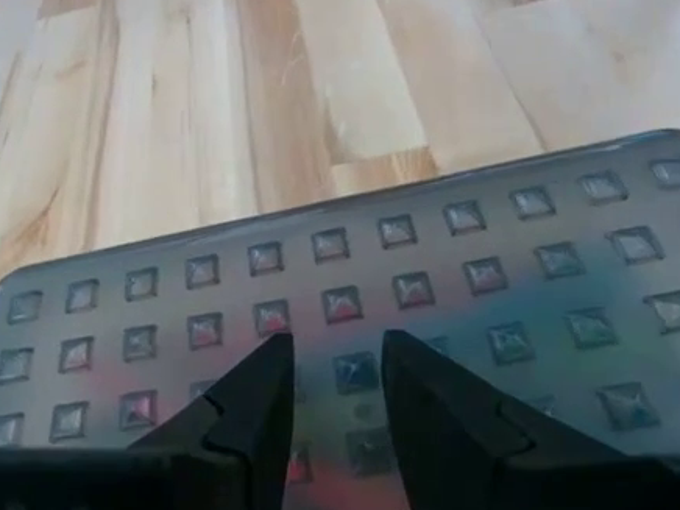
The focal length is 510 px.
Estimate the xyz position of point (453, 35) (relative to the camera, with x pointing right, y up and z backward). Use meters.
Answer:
(0.056, 0.111, -0.263)

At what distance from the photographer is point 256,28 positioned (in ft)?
0.946

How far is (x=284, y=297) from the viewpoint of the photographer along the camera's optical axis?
0.122 m

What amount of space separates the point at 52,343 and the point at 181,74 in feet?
0.646

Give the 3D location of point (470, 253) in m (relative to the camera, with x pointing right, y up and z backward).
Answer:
(0.031, 0.000, -0.124)

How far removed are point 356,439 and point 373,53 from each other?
213mm

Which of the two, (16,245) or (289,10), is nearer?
(16,245)

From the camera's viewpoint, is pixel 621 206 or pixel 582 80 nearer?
pixel 621 206

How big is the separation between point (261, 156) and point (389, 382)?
0.524 feet

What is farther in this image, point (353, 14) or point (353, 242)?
point (353, 14)

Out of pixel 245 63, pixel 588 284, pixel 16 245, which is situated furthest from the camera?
pixel 245 63

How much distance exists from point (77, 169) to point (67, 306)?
0.479 ft

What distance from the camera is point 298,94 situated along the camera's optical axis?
0.835ft

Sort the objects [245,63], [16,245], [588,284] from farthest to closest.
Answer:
[245,63], [16,245], [588,284]

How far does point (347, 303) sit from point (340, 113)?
14.7 centimetres

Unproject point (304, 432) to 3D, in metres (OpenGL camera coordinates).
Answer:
(-0.008, -0.038, -0.105)

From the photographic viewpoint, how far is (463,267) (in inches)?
4.79

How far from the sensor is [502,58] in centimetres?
25.0

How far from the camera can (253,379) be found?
79 millimetres

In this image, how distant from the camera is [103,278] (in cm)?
13.1

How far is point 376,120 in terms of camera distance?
0.782ft

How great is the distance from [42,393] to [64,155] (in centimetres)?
17.9

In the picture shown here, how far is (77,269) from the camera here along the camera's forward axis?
13.4cm
